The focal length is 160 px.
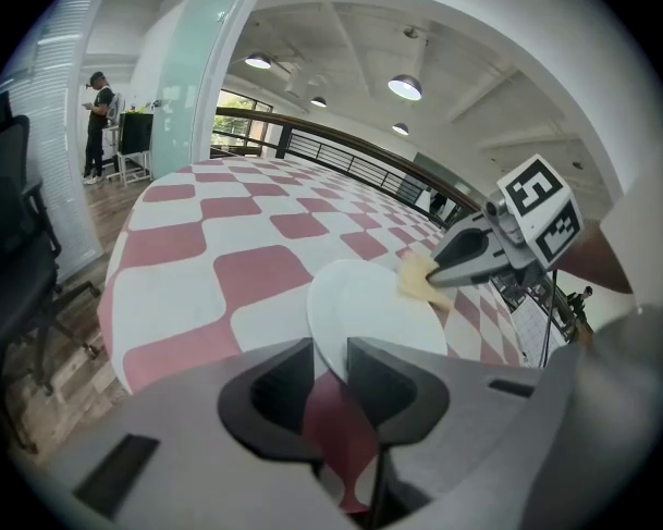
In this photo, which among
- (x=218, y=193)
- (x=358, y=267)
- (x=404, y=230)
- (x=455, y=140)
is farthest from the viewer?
(x=455, y=140)

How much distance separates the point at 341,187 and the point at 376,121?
20.323 ft

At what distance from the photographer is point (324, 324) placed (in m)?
0.126

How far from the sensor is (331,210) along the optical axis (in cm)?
33.6

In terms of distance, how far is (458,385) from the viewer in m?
0.046

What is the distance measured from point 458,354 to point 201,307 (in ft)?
0.879

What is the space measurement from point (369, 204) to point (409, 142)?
616.0cm

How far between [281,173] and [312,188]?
12.2 cm

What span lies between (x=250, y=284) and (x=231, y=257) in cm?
4.0

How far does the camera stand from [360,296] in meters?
0.168

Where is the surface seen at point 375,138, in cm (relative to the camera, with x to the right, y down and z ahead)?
(156.9, -452.1, 487.9)

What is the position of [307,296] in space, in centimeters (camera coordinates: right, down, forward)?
(-2.2, 3.0, 15.2)

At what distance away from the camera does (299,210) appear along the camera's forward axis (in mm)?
283

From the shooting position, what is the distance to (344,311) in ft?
0.480

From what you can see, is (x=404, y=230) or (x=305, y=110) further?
(x=305, y=110)

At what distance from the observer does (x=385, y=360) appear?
0.238ft

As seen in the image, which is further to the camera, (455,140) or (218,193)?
(455,140)

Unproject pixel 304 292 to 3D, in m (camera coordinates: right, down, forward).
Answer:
(-0.026, 0.026, 0.154)

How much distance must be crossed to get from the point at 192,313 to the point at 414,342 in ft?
0.651

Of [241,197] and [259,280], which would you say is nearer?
[259,280]

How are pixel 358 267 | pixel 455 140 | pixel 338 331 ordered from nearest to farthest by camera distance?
pixel 338 331, pixel 358 267, pixel 455 140

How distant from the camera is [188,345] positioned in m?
0.083

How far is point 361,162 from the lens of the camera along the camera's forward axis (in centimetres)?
548.2
